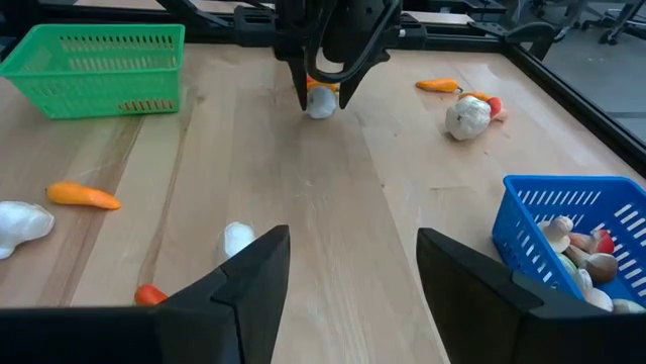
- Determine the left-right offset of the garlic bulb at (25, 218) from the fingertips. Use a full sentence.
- The sideways correction needed to align the end effector with the garlic bulb at (25, 218) is 21.7 cm left.
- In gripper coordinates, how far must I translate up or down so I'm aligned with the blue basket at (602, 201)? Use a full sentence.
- For the arm to point straight at the blue basket at (602, 201), its up/down shift in the tool frame is 5.3 cm down.
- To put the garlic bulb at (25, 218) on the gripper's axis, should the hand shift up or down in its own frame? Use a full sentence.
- In the gripper frame, the vertical direction toward the garlic bulb at (25, 218) is down.
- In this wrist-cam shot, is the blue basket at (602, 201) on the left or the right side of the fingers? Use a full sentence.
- Measured against the claw, the blue basket lies right.
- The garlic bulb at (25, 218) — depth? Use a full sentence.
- The garlic bulb at (25, 218) has a depth from the camera of 22.2 cm.
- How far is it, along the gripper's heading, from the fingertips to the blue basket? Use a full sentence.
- Along the tool axis, the blue basket sits beyond the tool tip by 15.0 cm.
